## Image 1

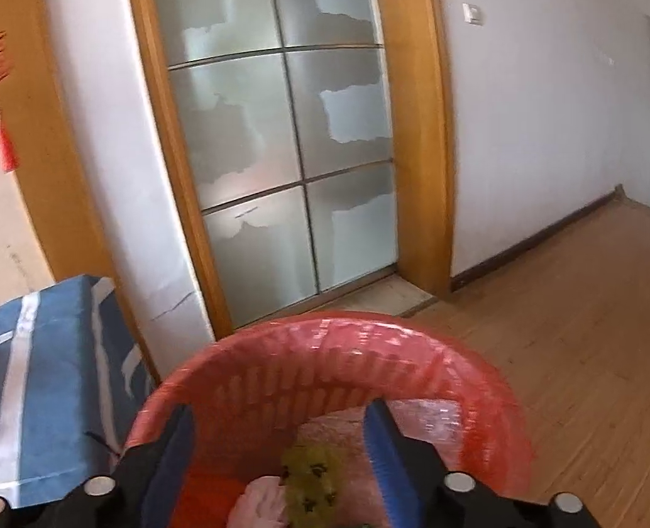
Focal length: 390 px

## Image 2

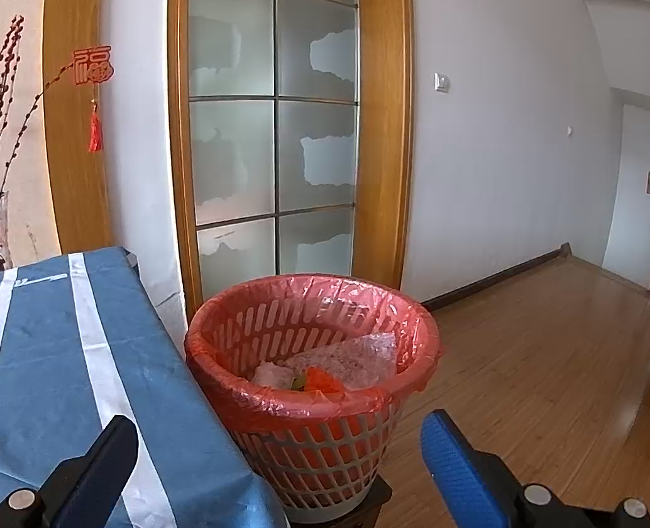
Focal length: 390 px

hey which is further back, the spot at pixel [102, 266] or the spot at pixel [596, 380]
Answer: the spot at pixel [596, 380]
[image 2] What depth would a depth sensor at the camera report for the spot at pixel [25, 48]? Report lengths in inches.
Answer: about 26.3 inches
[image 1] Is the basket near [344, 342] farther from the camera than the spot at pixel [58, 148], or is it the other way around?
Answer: the spot at pixel [58, 148]
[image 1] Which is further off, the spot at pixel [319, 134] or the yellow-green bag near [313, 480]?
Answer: the spot at pixel [319, 134]
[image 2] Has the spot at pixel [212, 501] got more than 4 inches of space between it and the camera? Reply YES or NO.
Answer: YES
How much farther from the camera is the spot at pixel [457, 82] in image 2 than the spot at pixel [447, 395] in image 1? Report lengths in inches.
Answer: 56.2 inches
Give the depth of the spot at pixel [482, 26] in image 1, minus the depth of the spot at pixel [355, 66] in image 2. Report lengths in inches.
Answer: -15.2 inches
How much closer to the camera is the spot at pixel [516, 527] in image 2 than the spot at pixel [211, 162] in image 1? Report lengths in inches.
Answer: 45.8 inches
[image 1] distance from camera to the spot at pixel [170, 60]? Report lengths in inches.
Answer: about 40.5 inches
